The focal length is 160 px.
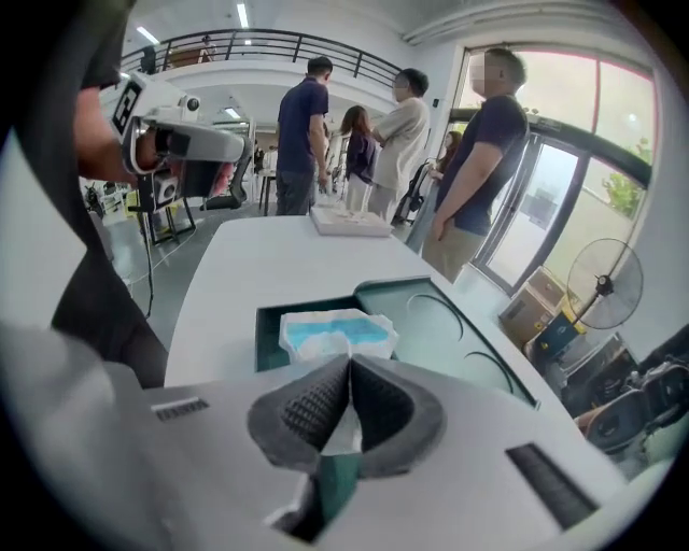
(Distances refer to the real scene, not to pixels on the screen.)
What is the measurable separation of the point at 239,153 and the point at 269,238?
1.033 ft

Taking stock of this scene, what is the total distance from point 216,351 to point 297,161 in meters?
1.125

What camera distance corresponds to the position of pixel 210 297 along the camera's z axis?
21.7cm

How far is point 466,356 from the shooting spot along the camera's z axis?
151mm

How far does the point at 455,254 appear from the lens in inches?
24.90

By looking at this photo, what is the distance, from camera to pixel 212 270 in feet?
0.867

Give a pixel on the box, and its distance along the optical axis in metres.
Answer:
(441,324), 0.183 metres

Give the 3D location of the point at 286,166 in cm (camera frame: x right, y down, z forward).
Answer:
(-42.7, -71.3, 92.9)

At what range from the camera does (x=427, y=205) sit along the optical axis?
67.96 inches

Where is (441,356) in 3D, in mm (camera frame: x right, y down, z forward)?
(96, 89, 147)

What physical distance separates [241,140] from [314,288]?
0.805ft

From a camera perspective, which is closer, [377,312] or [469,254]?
[377,312]

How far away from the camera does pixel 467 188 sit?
0.454 m

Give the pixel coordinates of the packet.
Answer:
(336, 330)

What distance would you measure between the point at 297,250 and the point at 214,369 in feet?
0.992

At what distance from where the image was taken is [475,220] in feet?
1.747

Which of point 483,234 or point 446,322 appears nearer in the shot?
point 446,322

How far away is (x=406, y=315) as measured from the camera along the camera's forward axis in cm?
18.4

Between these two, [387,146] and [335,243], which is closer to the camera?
[335,243]
